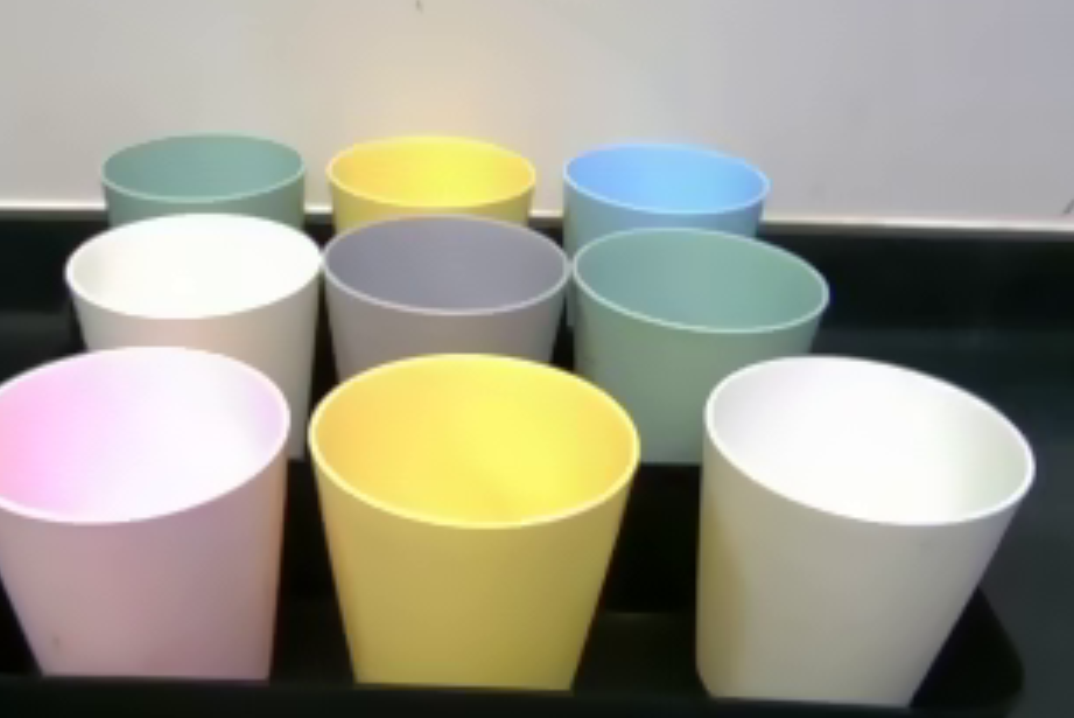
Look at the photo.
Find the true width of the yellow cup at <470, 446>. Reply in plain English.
6.4 cm wide.
